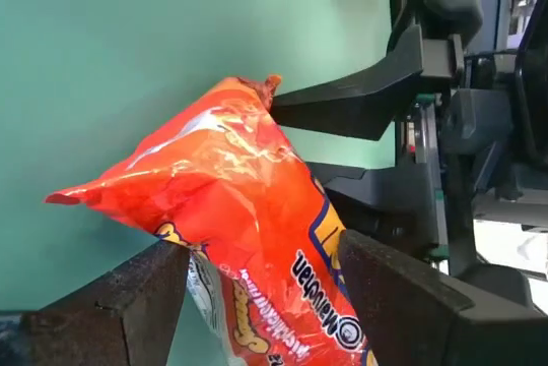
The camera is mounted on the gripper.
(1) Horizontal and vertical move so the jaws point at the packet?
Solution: Left 1.5 centimeters and up 2.5 centimeters
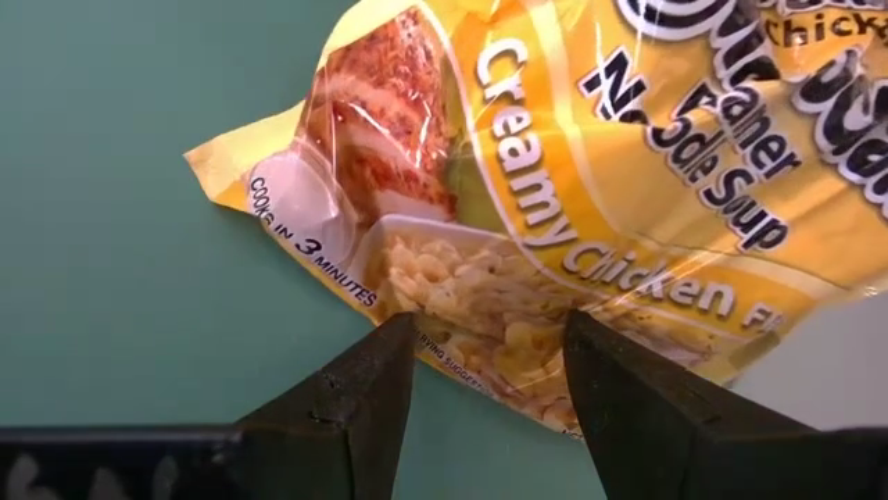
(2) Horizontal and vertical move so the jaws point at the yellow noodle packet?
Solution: Right 1.9 centimeters and up 4.4 centimeters
